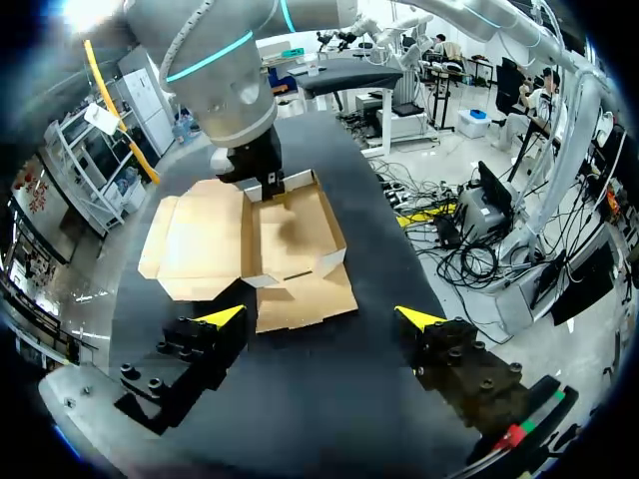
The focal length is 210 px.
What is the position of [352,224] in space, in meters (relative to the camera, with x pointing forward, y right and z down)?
(0.343, 0.052, -0.017)

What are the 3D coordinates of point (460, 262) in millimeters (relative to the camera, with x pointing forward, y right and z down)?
(901, 712, 147)

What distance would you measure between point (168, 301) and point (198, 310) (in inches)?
3.39

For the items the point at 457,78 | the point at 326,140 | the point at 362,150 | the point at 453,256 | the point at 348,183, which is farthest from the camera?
the point at 457,78

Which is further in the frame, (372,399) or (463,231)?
(463,231)

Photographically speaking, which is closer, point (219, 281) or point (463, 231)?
point (219, 281)

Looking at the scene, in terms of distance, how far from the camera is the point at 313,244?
12.94 inches

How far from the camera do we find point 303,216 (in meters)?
0.367

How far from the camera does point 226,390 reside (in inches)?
8.28

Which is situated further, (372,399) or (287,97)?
(287,97)

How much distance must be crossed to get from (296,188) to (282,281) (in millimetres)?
196

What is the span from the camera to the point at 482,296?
780 mm

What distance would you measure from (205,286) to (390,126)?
179.6cm

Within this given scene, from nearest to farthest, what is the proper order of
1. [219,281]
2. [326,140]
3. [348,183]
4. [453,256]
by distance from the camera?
[219,281] → [348,183] → [326,140] → [453,256]

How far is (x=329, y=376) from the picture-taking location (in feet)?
0.701

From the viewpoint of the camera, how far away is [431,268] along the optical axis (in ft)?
3.074

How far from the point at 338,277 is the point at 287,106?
2.283 meters

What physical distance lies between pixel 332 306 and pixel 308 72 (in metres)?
1.481

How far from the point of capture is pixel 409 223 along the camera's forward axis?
3.830 feet

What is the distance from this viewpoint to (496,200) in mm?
761

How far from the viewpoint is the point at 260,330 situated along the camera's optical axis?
25.5 centimetres

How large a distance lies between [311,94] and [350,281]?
1254 mm

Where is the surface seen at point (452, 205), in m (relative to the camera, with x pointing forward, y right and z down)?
(1.161, 0.846, -0.188)
